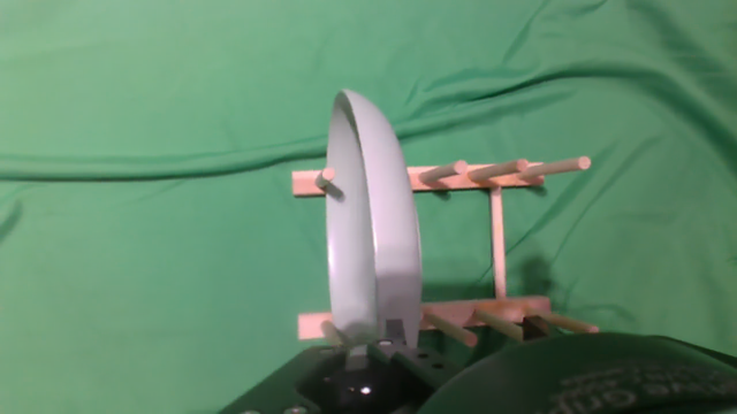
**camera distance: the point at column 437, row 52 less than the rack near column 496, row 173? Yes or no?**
No.

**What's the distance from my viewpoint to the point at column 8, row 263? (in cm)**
37.8 cm.

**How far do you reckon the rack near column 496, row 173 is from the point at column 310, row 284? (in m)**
0.171 m.

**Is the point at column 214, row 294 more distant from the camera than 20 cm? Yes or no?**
Yes.

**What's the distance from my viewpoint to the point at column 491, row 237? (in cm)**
44.8 cm.

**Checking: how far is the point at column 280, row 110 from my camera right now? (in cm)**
41.8 cm.

